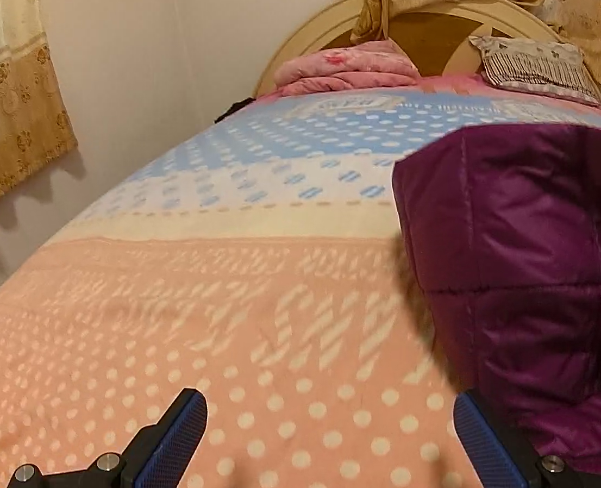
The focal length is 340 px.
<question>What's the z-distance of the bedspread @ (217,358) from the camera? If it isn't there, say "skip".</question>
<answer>approximately 8.1 in</answer>
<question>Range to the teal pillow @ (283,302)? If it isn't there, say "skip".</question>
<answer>skip</answer>
